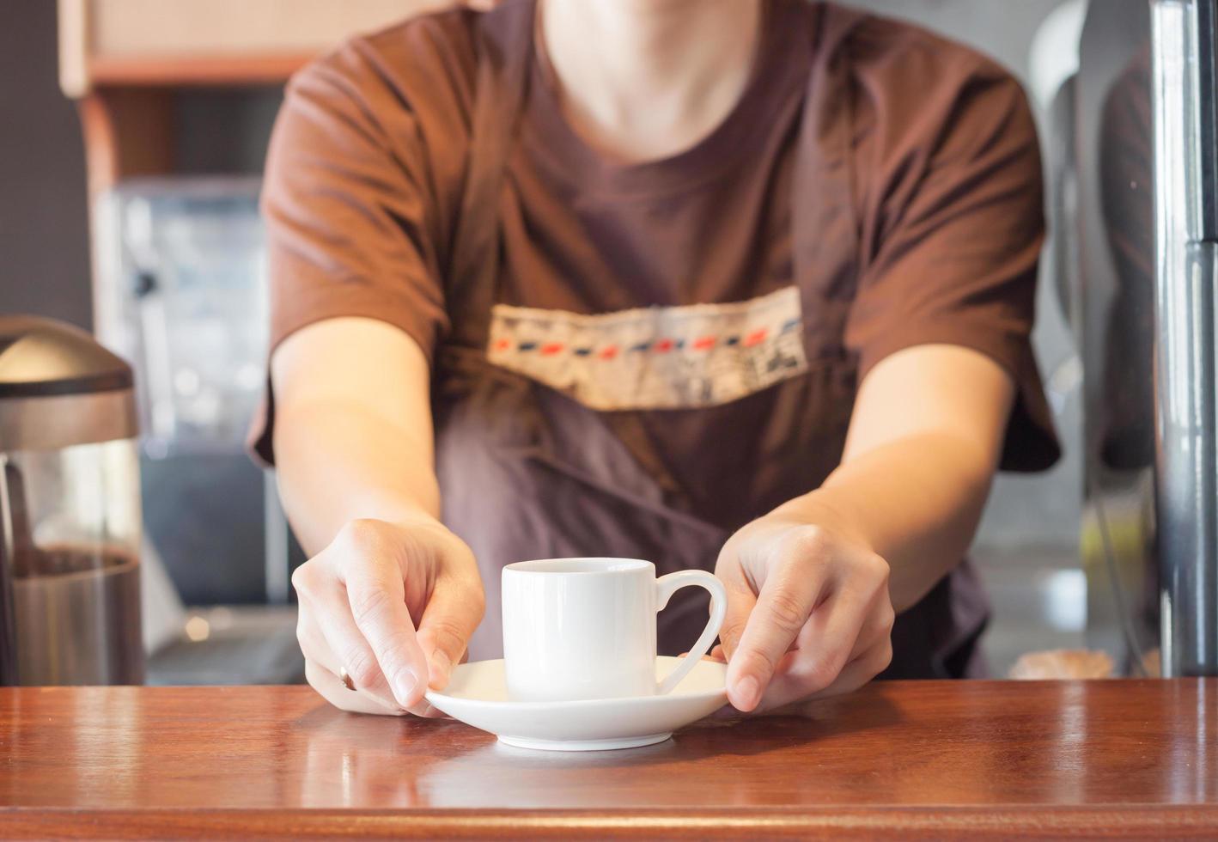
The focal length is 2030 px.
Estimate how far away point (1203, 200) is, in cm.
98.9
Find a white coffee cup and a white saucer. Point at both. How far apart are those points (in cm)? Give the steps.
White coffee cup: pixel (594, 626), depth ≈ 83.5 cm
White saucer: pixel (581, 716), depth ≈ 80.7 cm
Offset in the image plane ≈ 3.3 cm
Depth offset = 83.5 − 80.7 = 2.8 cm
Distance = √(offset in the image plane² + depth offset²) = √(3.3² + 2.8²) = 4.3 cm
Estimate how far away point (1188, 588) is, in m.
1.002
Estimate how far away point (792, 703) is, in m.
0.912
